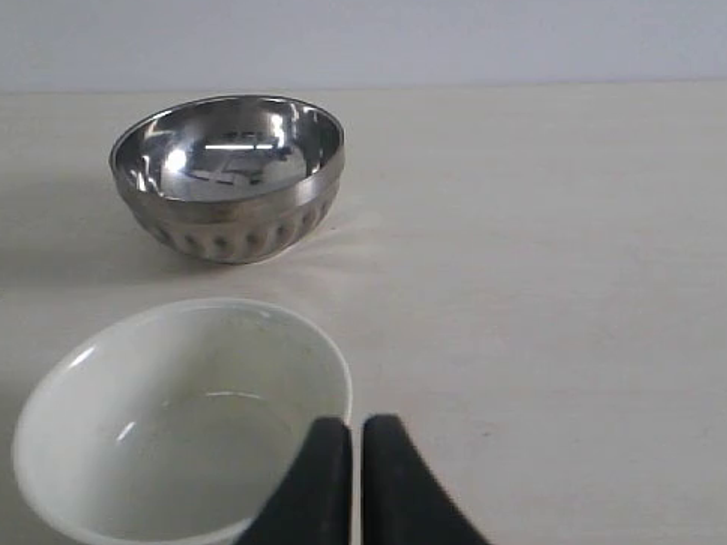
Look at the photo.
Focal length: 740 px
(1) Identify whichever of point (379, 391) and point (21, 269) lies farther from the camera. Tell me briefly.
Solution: Point (21, 269), by depth.
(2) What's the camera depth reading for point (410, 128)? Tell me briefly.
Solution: Close to 60.8 cm.
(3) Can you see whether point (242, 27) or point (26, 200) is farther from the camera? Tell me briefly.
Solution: Point (242, 27), I'd say.
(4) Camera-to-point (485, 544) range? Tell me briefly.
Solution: Roughly 8.0 cm from the viewpoint.
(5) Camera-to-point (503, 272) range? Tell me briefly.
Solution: It's 44.1 cm away.
